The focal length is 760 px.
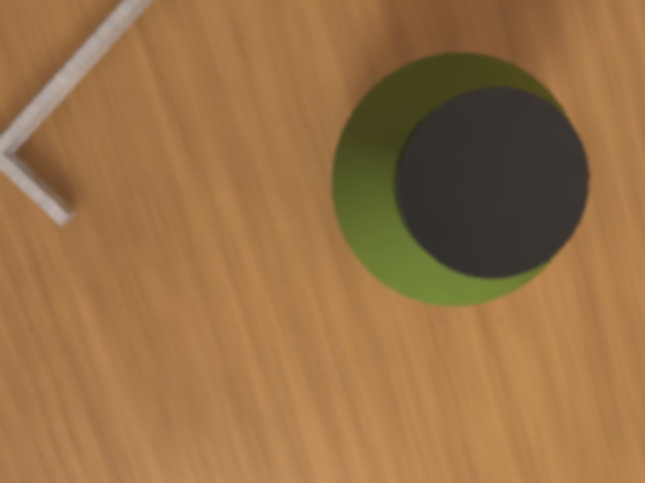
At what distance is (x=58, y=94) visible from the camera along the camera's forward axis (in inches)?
9.39

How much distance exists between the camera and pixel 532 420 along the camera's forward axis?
9.81 inches

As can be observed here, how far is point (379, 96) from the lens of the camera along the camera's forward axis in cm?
15.2

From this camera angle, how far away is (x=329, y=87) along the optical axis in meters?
0.242

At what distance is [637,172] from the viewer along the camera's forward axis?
0.242 m

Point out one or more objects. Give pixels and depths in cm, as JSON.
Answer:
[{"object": "bottle", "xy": [459, 178], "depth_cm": 12.0}, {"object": "hex key", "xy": [69, 80], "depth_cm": 23.8}]

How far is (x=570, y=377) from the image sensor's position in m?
0.248

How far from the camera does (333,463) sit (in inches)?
9.92

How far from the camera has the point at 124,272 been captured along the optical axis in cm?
24.8
